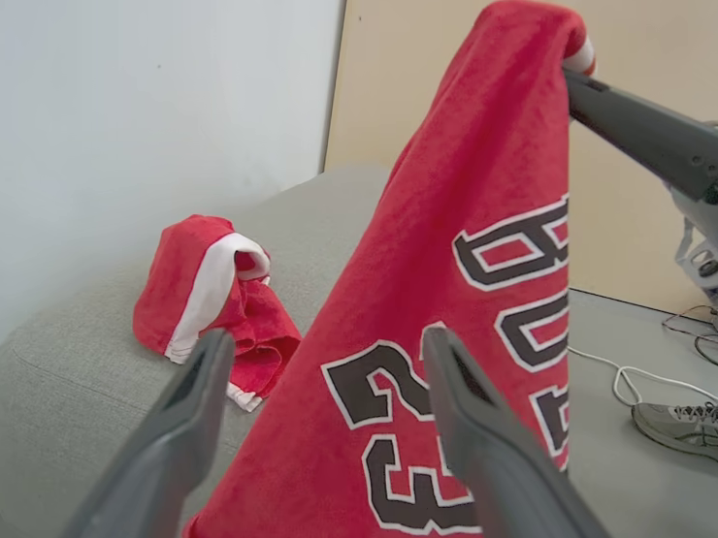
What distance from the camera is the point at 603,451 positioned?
0.953 metres

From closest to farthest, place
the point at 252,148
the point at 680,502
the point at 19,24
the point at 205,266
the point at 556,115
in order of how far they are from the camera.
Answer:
the point at 556,115
the point at 205,266
the point at 19,24
the point at 680,502
the point at 252,148

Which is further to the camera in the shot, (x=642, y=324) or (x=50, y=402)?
(x=642, y=324)

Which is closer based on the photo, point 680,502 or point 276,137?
point 680,502

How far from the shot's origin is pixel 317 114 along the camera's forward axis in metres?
1.569

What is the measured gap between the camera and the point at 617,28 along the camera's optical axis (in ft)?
4.435

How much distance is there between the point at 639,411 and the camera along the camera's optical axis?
104.2cm

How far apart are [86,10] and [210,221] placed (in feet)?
1.659

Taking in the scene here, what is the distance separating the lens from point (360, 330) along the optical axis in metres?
0.180

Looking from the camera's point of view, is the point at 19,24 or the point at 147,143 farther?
the point at 147,143

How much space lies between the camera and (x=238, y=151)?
45.77 inches

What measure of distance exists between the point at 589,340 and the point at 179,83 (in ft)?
4.090

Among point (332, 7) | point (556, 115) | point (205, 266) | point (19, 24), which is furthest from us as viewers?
point (332, 7)

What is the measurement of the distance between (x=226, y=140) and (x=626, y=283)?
4.535 ft

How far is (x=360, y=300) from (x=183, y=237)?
0.870 feet

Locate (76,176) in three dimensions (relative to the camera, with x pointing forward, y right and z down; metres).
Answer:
(0.728, -0.451, -0.149)

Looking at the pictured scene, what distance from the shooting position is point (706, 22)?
1.311 metres

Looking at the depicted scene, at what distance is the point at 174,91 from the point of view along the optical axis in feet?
2.937

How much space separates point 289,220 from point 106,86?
0.370 m

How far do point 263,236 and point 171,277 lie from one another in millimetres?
256

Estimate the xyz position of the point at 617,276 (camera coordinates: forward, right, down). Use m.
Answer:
(1.672, 0.874, 0.029)

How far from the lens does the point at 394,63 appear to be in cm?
145.4

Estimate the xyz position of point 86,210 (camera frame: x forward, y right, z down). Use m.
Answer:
(0.764, -0.456, -0.099)
